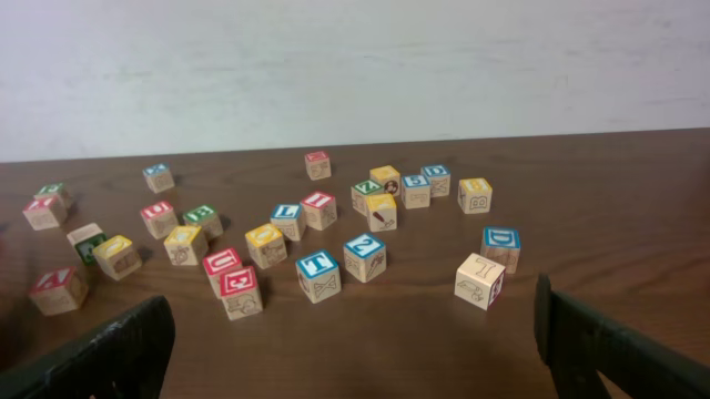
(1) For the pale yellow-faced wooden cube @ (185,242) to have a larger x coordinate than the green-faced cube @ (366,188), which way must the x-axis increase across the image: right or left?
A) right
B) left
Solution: B
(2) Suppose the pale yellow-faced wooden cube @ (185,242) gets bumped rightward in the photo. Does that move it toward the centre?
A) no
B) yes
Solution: B
